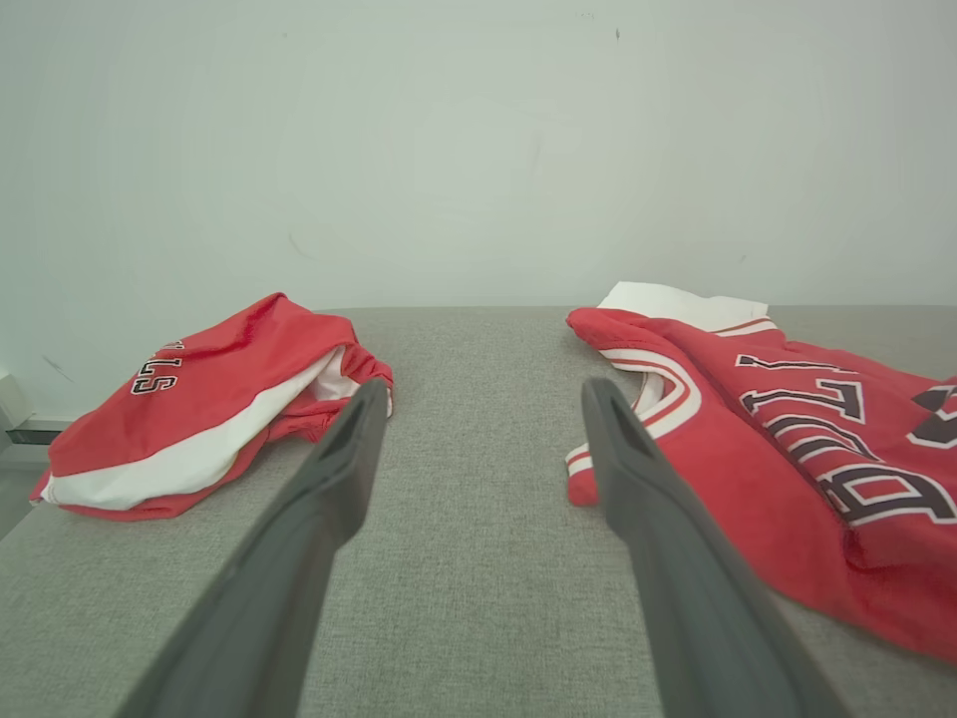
- Along the viewing direction, how far away is the garment at (245, 385) in cm?
- 29.6 cm.
